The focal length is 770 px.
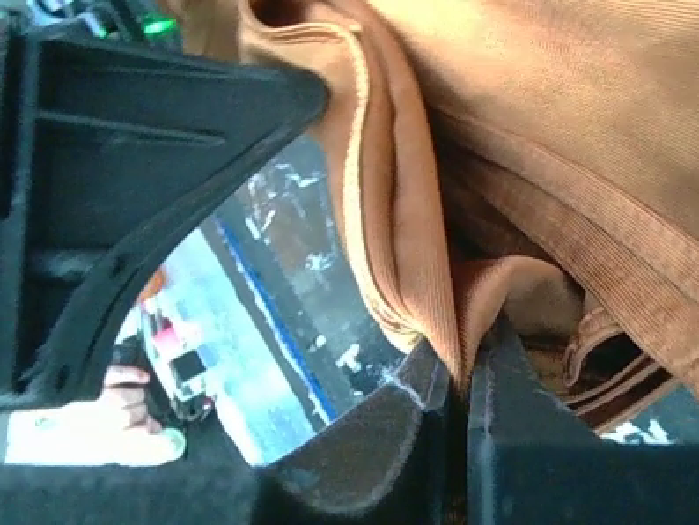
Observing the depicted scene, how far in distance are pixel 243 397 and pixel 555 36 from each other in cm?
64.1

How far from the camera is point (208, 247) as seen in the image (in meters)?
0.560

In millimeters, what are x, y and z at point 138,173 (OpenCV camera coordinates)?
(-58, -25, 231)

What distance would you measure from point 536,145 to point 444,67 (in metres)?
0.027

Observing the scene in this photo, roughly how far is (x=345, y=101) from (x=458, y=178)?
7.0 cm

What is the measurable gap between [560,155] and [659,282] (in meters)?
0.031

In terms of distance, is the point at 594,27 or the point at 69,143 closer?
the point at 594,27

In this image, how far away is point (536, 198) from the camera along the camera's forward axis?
0.506ft

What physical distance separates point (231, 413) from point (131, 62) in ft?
2.179

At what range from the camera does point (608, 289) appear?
137 millimetres

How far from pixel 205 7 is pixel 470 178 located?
123 millimetres

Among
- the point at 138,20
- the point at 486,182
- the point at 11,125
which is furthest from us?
the point at 138,20

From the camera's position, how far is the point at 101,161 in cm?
23.0

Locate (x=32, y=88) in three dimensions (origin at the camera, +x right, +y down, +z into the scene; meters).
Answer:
(-0.081, -0.046, 0.220)

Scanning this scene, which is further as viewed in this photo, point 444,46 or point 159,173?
point 159,173

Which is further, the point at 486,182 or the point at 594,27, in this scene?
the point at 486,182

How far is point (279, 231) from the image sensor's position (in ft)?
1.277

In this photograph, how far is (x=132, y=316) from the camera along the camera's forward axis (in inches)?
43.79

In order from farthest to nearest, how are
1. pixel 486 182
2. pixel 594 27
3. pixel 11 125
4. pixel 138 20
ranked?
1. pixel 138 20
2. pixel 11 125
3. pixel 486 182
4. pixel 594 27

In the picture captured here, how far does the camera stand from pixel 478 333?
128mm

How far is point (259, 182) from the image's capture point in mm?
381

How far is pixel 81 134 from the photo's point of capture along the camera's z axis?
0.228 metres

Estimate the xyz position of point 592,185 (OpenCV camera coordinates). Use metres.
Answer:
(0.045, -0.014, 0.135)
